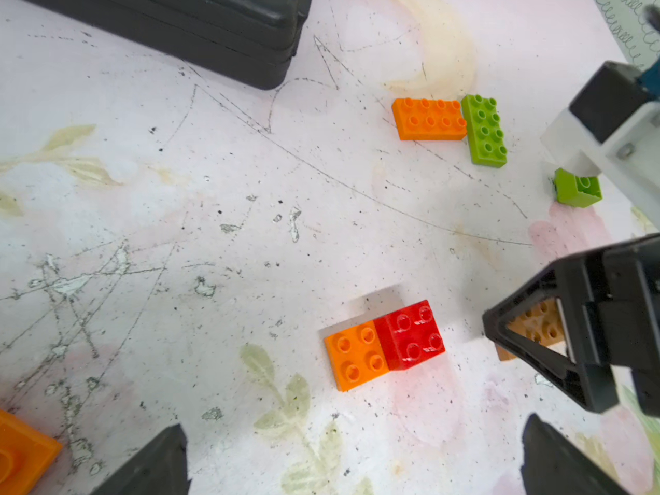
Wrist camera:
The hand-frame displacement from the fingertips to the green square at pixel (x=486, y=145) is 11.4 cm right, 2.5 cm up and 24.9 cm forward.
I need to move sideways to line up with the orange brick at pixel (x=355, y=352), and the move is 0.1 cm left.
The approach depth from the fingertips to the orange brick at pixel (x=355, y=352) is about 10.0 cm.
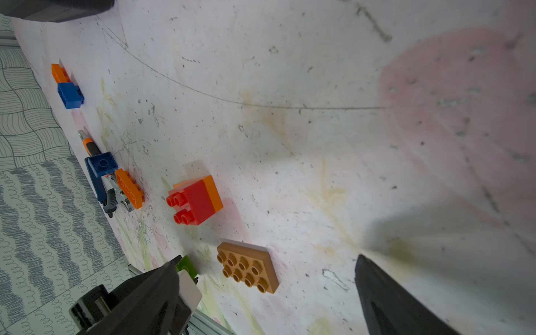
I need to move sideways to line up with the long brown studded plastic brick at pixel (x=246, y=263), and the move is 1.8 cm left.
The approach depth from the fingertips to the long brown studded plastic brick at pixel (x=246, y=263) is about 5.0 cm.
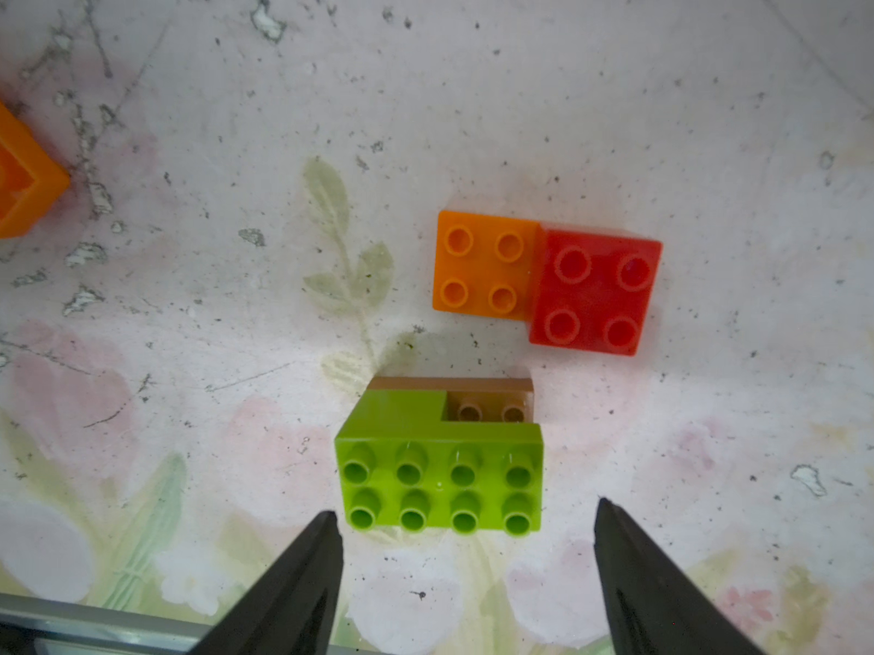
I need to move sideways to line up with the green brick at pixel (x=429, y=471), and the move is 1.2 cm left.
The approach depth from the fingertips to the green brick at pixel (x=429, y=471) is about 1.8 cm.
